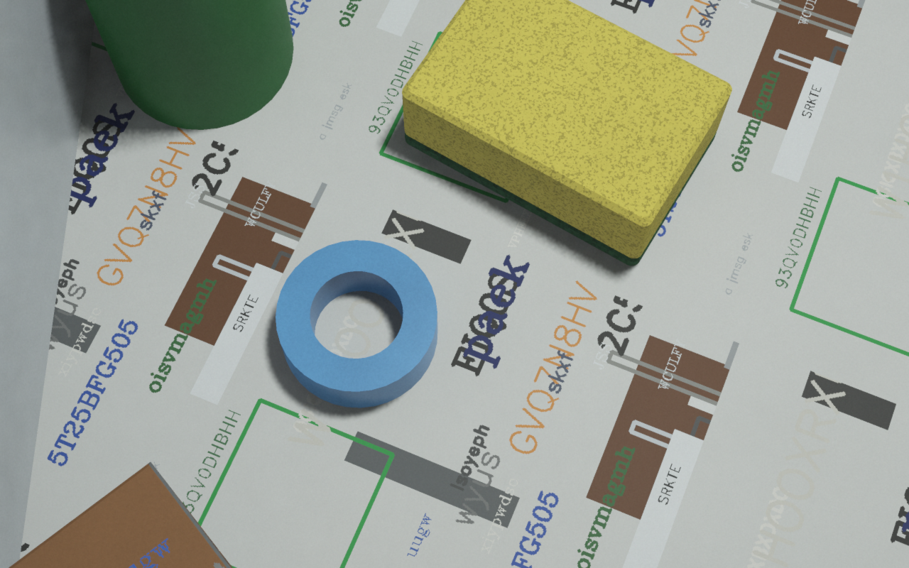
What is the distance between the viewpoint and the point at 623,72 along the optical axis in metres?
0.506

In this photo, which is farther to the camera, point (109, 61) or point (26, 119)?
point (109, 61)

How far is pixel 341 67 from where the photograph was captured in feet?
1.804

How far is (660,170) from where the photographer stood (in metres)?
0.491

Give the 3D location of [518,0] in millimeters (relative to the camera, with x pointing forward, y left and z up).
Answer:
(516, -23, 102)

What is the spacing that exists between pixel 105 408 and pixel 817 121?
0.925ft

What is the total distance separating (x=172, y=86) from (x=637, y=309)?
0.183 meters

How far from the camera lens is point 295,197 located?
53.0 centimetres

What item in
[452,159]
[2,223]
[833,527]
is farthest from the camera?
[452,159]

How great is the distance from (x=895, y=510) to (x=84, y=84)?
1.091 ft

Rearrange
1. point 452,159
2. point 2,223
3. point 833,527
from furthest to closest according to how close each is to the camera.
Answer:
point 452,159, point 833,527, point 2,223

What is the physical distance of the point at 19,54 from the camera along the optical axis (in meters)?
0.466

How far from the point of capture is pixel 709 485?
490 mm

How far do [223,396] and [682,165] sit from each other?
17.8 cm

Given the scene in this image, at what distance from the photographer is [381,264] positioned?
50.0 centimetres

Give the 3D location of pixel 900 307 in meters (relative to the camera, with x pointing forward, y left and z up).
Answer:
(0.514, -0.160, -0.009)

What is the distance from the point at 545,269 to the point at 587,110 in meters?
0.060

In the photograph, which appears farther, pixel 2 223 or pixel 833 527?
pixel 833 527

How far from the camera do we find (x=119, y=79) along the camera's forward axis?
0.541 m

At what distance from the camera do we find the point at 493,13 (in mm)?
514

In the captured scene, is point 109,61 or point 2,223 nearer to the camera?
point 2,223

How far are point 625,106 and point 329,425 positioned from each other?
0.496 ft

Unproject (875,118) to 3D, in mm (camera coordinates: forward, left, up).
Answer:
(542, -159, 63)
